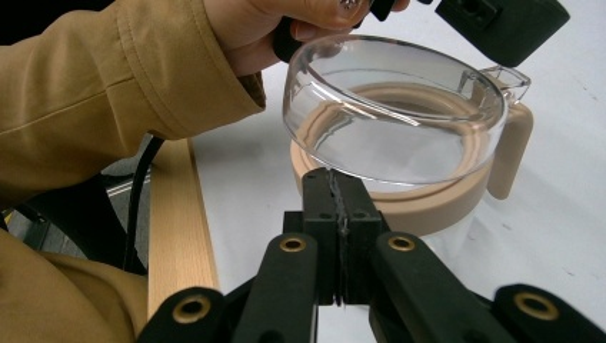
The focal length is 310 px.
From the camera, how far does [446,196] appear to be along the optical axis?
10.2cm

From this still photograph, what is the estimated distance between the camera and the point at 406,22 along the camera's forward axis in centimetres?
40.0

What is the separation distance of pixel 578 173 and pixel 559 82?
0.111m

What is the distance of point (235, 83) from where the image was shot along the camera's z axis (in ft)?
0.647

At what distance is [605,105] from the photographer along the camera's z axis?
241 millimetres

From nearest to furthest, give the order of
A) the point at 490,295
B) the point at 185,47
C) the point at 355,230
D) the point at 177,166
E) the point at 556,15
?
the point at 355,230 → the point at 556,15 → the point at 490,295 → the point at 185,47 → the point at 177,166

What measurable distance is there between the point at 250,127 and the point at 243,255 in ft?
0.448

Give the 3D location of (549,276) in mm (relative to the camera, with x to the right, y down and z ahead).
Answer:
(131, 56, 163)

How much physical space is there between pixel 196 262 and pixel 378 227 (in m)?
0.173

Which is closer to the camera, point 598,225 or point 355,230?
point 355,230

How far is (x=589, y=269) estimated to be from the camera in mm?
162

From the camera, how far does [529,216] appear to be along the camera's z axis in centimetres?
18.8

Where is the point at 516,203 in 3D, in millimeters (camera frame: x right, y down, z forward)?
(136, 21, 196)

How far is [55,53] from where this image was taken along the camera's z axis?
0.203 metres

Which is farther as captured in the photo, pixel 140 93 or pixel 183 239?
pixel 183 239

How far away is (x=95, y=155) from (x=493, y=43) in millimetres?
265

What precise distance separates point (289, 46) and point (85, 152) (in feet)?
0.566

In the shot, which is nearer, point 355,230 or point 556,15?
point 355,230

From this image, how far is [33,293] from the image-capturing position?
197 millimetres

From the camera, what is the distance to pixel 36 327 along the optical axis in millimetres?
183

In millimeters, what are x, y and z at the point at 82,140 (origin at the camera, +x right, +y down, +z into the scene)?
(-159, -22, 223)

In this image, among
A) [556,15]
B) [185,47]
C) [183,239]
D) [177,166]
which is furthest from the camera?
[177,166]

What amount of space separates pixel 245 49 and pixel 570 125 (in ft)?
0.805
